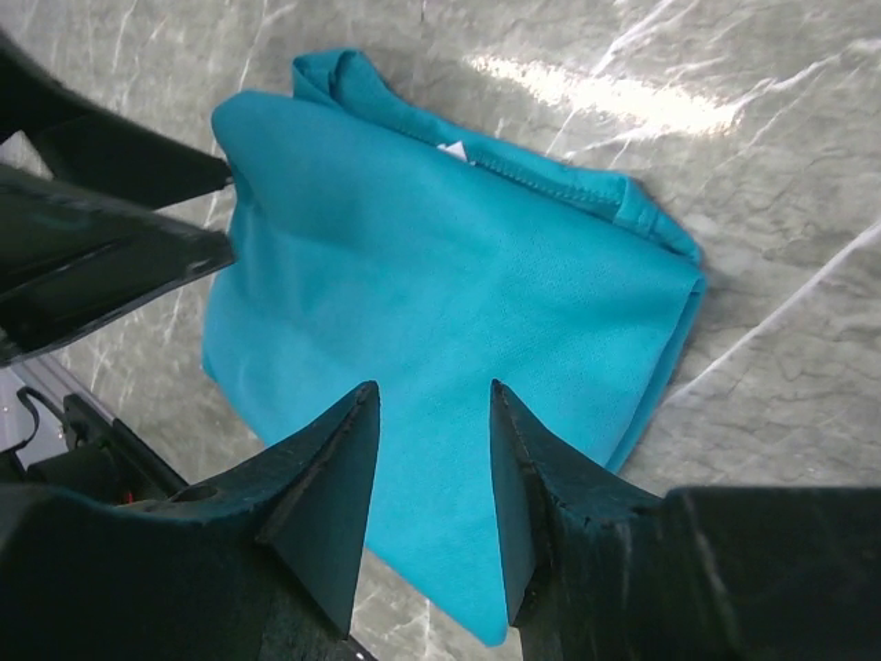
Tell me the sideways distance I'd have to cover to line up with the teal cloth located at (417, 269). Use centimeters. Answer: Left 1.0 cm
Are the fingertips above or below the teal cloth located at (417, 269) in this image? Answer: Below
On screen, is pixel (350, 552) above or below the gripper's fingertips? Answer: Below
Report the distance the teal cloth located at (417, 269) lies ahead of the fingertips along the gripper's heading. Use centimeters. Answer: 9.0 cm
